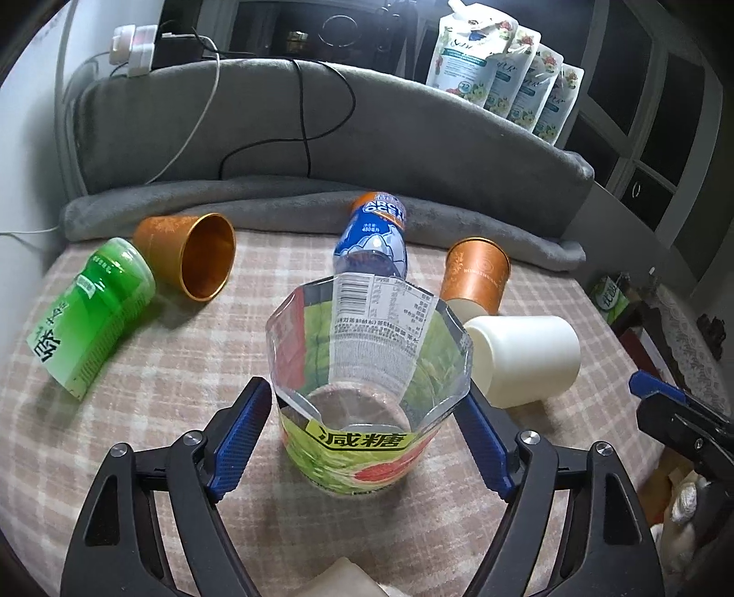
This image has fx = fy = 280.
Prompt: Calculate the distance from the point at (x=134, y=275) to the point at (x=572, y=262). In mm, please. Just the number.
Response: 599

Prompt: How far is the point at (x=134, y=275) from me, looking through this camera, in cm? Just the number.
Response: 15.6

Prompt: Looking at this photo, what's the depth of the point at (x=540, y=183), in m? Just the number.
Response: 0.360

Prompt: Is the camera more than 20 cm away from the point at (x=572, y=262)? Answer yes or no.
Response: yes

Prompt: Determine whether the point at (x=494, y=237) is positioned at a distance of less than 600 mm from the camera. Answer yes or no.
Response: yes

